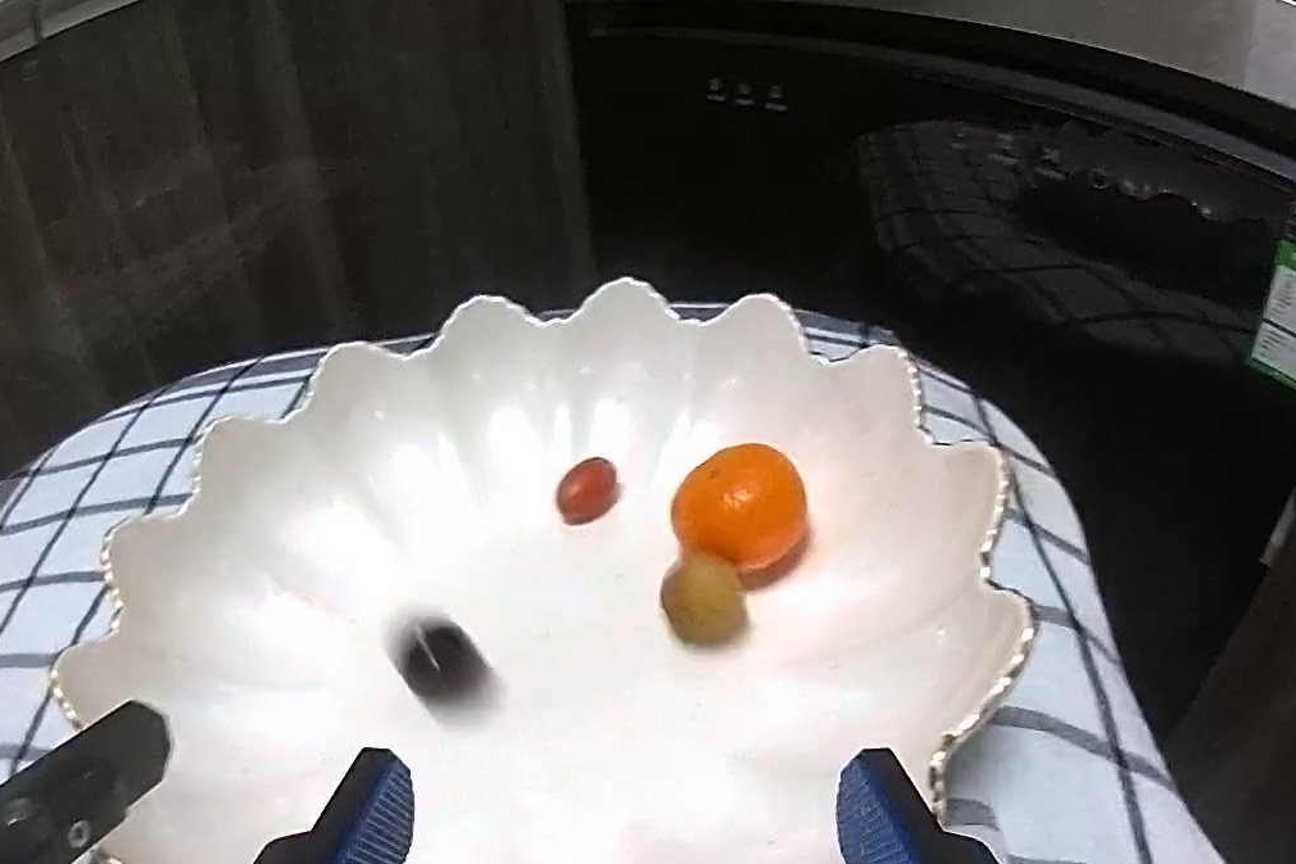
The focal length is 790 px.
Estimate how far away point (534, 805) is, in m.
0.22
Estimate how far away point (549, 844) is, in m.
0.20
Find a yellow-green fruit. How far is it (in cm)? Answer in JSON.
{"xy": [702, 591], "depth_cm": 24.5}
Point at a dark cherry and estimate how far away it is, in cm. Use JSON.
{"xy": [438, 660], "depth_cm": 25.8}
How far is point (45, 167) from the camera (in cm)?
39.8
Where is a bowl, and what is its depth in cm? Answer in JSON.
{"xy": [624, 812], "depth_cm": 21.0}
